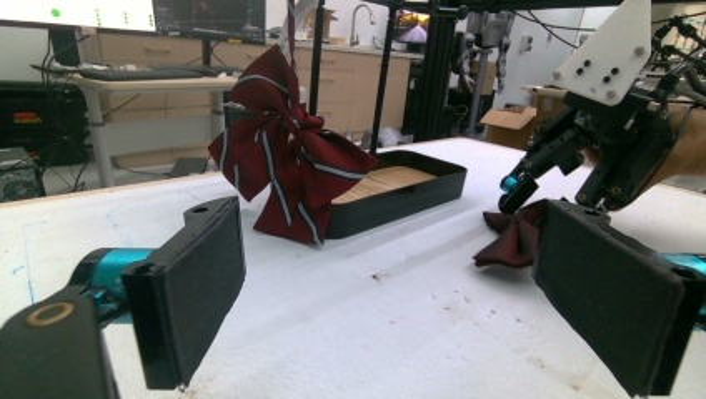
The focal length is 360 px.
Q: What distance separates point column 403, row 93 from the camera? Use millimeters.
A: 3535 millimeters
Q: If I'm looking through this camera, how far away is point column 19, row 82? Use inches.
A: 81.7 inches
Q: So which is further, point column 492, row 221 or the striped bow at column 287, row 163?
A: point column 492, row 221
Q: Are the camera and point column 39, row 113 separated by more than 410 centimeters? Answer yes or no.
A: no
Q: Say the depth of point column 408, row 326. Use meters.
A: 0.197 meters
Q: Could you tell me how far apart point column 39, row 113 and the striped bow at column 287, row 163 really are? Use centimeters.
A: 257.4 centimeters
